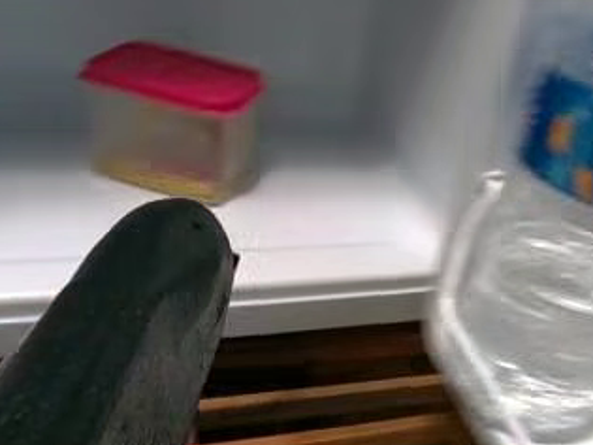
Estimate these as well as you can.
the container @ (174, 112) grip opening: 9 cm.
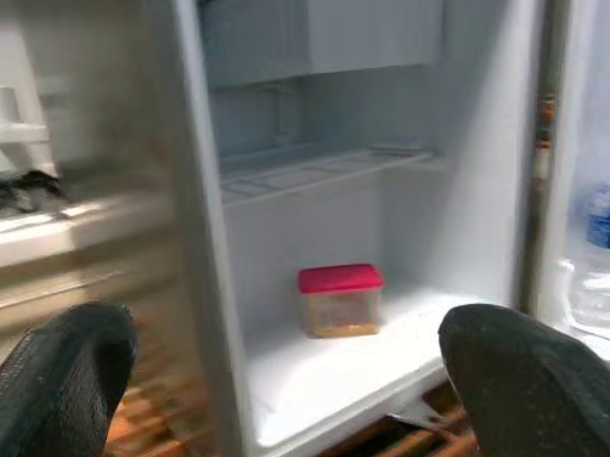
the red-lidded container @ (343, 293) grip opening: 8 cm.
